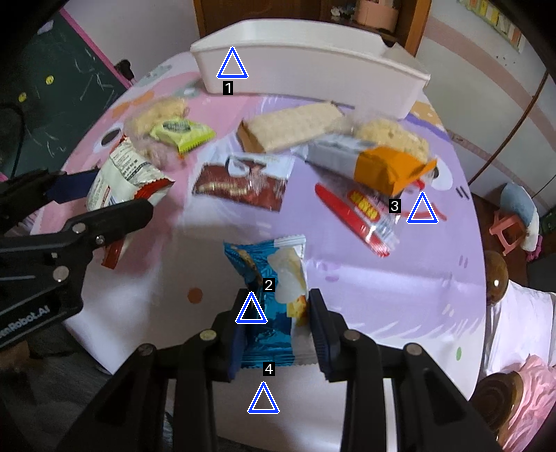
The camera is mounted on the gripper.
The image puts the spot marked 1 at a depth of 7.7 inches.
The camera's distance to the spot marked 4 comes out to 4.6 inches.
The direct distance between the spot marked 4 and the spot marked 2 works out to 3.0 inches.
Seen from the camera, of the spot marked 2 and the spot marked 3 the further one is the spot marked 3.
